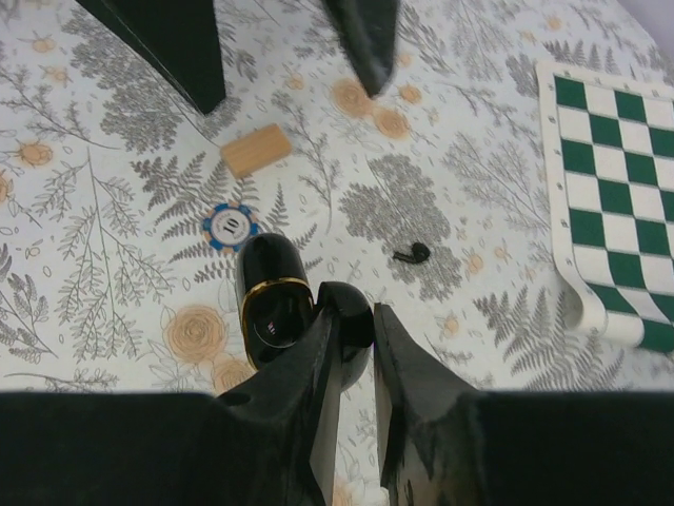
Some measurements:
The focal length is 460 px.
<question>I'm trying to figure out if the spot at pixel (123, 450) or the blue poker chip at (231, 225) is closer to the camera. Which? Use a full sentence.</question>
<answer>Between the spot at pixel (123, 450) and the blue poker chip at (231, 225), the lens is nearest to the spot at pixel (123, 450).</answer>
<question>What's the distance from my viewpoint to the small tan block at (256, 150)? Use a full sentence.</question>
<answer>The depth at the small tan block at (256, 150) is 0.358 m.</answer>
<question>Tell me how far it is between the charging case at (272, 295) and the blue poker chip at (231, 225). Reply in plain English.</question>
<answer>Straight-line distance, the charging case at (272, 295) to the blue poker chip at (231, 225): 0.220 m.</answer>
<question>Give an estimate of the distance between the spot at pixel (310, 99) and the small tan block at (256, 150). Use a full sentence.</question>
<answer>Measured in 3D, the distance from the spot at pixel (310, 99) to the small tan block at (256, 150) is 0.075 m.</answer>
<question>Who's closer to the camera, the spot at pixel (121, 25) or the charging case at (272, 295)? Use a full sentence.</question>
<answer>Depth-wise, of the spot at pixel (121, 25) and the charging case at (272, 295), the nearer is the charging case at (272, 295).</answer>
